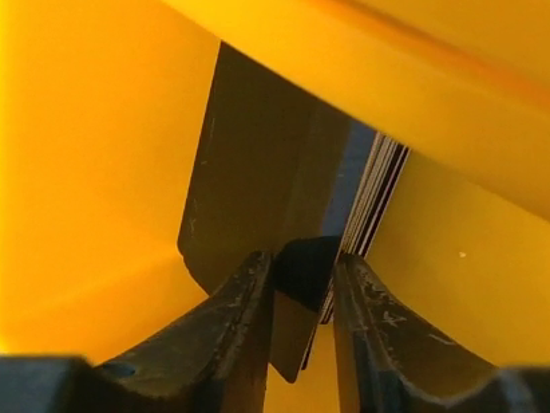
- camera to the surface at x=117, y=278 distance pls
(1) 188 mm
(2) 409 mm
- (1) 188 mm
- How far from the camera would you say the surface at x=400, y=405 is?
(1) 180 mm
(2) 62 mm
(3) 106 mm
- (2) 62 mm
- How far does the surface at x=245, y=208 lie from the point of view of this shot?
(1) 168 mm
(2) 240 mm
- (1) 168 mm
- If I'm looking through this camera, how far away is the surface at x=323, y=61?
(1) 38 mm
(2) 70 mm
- (2) 70 mm
